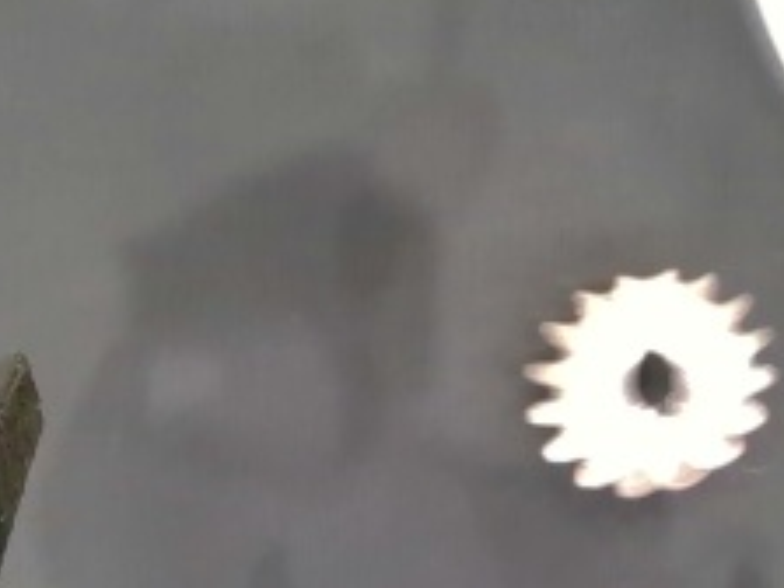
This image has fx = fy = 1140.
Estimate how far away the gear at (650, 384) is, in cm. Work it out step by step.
Actual size: about 4.1 cm
Endpoints: (637, 279), (664, 487)
Size in pixels = sqrt((664 - 637)^2 + (487 - 279)^2) = 210 px
Distance from the camera = focal length * actual size / size in pixels = 1140 * 4.1 / 210 = 22.3 cm
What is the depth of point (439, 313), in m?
0.23
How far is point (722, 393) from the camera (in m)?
0.22
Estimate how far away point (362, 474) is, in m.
0.24
